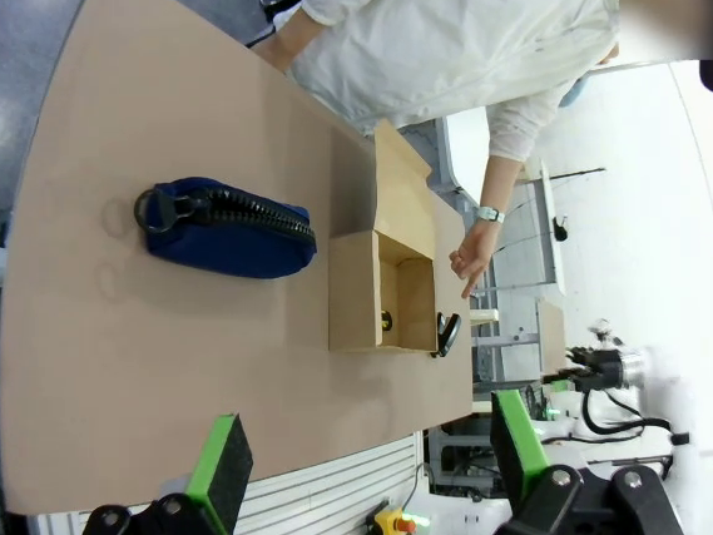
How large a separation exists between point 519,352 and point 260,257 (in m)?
3.542

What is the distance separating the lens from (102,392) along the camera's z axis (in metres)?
0.375

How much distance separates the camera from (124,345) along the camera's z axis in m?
0.407

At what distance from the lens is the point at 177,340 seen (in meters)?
0.465

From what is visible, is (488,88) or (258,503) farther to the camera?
(488,88)

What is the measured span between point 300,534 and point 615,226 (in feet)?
13.791

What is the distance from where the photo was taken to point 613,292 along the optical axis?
3839 millimetres

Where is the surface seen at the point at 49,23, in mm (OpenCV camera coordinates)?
(-982, -793, 1061)

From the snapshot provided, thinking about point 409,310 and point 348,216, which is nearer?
point 348,216

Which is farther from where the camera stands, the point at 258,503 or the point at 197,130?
the point at 258,503

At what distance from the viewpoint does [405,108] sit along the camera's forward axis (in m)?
0.820

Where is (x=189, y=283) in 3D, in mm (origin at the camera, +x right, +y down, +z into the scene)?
(-189, 18, 491)

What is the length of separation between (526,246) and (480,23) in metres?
3.592

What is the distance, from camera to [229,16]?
173.8 cm

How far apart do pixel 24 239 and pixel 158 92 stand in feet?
0.785

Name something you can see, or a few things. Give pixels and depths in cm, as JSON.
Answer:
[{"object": "pouch", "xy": [226, 228], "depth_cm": 44.4}]

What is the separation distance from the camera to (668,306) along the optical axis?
3515mm

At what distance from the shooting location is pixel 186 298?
0.482 meters
